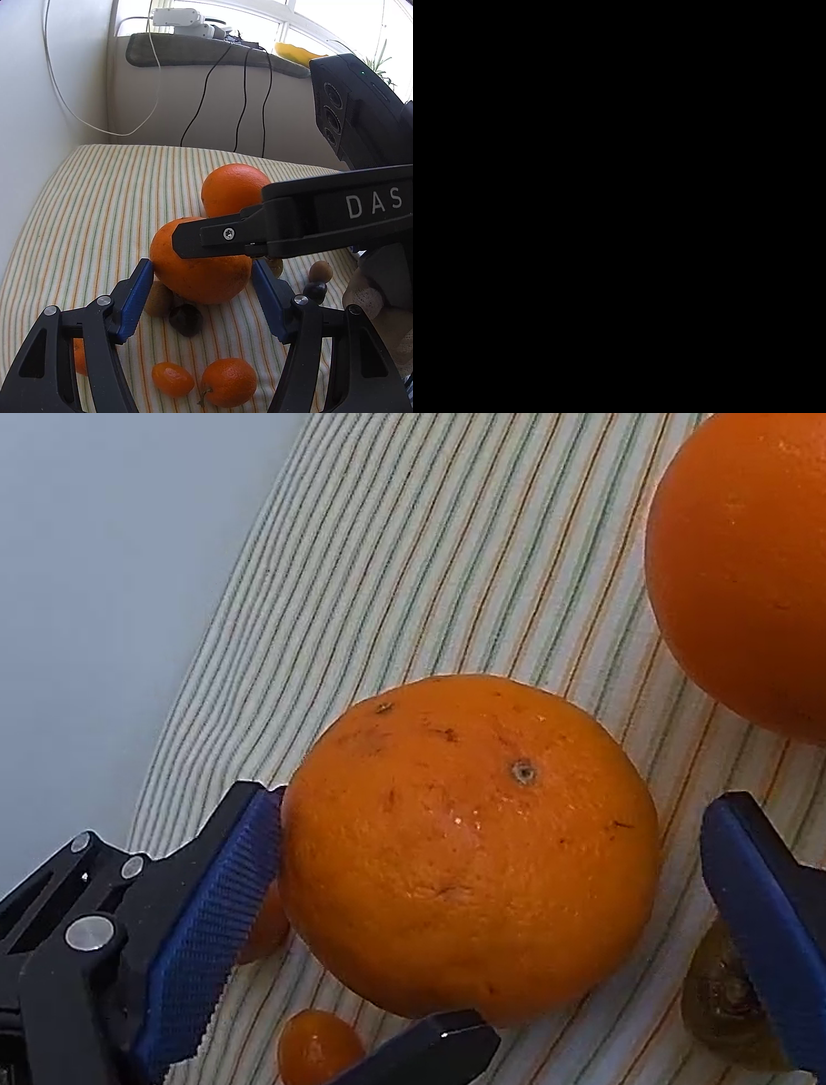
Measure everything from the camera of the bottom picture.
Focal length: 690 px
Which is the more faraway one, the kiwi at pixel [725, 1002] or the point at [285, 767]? point at [285, 767]
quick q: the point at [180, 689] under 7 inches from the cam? no
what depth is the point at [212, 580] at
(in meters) 0.265
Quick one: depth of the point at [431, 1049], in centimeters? 9.6
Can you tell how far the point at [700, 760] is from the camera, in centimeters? 12.0
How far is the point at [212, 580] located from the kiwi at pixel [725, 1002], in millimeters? 237
